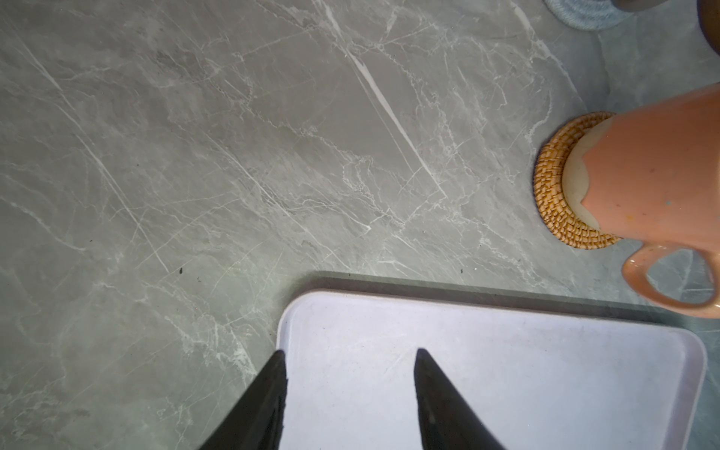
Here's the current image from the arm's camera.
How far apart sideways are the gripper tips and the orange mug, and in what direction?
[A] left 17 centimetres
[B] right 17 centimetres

B

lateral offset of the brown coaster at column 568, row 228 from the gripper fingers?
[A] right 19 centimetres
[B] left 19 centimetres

A

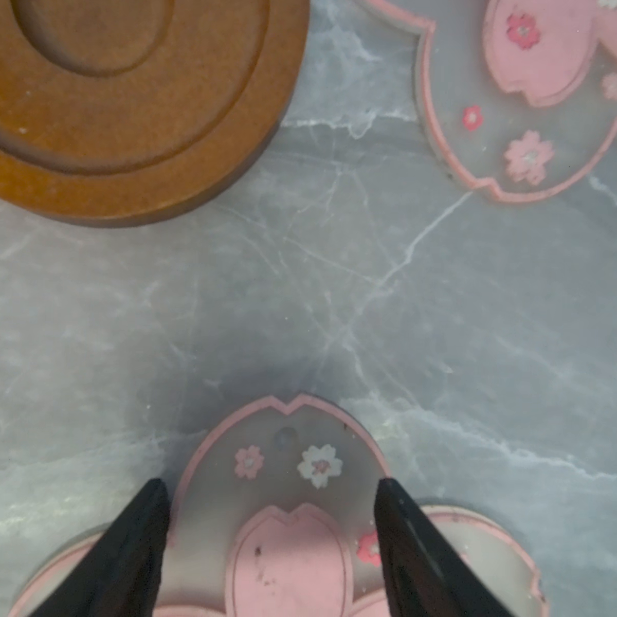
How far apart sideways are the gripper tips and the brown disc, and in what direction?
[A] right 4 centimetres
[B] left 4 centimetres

B

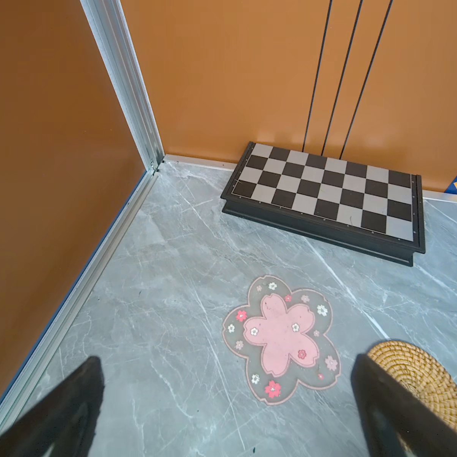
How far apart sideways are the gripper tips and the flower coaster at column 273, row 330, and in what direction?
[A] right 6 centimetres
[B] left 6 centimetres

A

